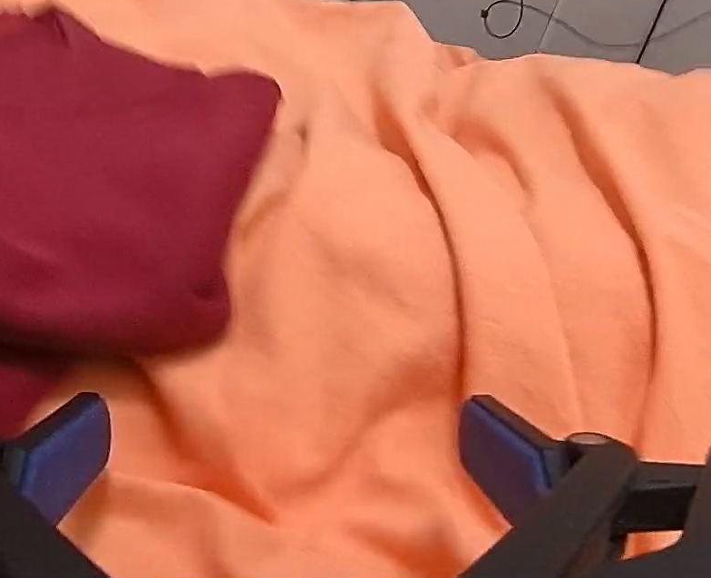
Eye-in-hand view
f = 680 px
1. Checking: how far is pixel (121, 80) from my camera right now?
roughly 0.291 m
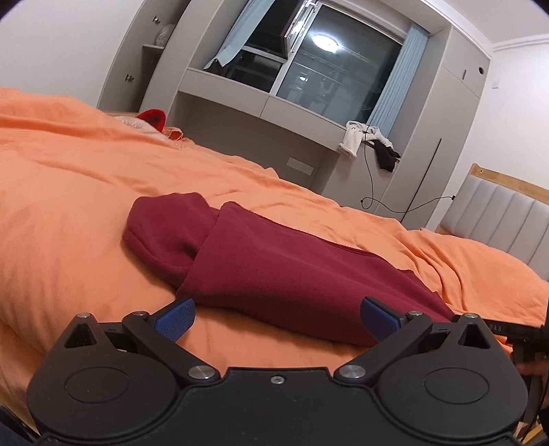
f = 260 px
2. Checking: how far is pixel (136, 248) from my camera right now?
roughly 0.171 m
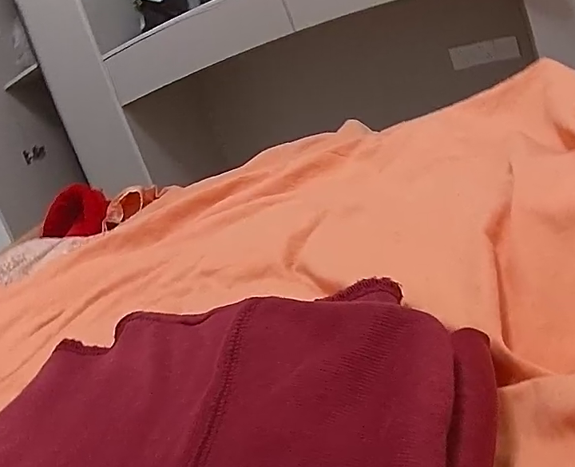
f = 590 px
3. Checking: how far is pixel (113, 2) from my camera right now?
roughly 2.049 m
